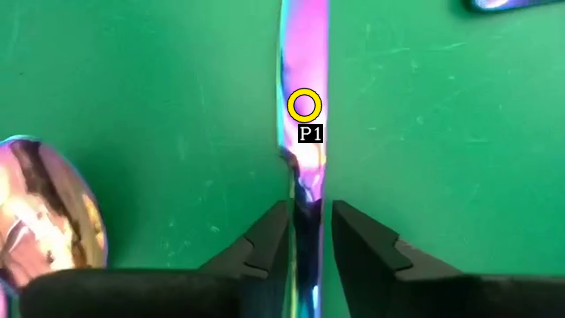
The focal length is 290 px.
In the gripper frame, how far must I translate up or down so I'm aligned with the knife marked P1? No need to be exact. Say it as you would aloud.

up: four centimetres

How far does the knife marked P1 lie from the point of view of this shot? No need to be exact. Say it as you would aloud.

eleven centimetres

